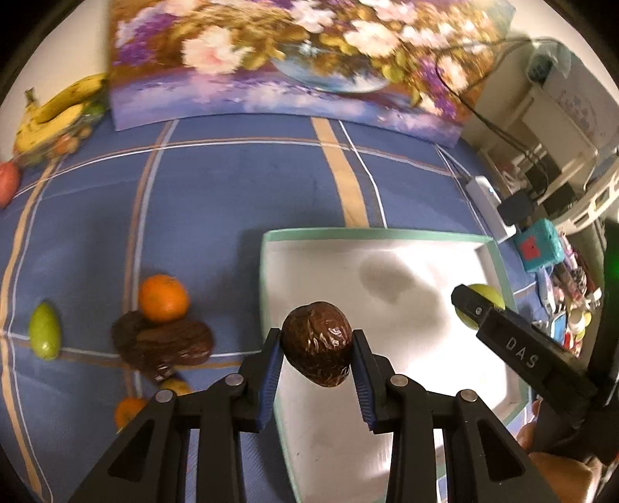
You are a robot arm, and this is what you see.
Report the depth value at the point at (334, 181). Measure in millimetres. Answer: 230 mm
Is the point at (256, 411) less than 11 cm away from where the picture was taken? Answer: yes
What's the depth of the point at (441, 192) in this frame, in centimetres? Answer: 28.6 cm
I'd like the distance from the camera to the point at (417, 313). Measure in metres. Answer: 0.202 m
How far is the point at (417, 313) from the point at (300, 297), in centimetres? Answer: 10.9 cm
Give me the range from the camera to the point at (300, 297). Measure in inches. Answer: 7.1 in
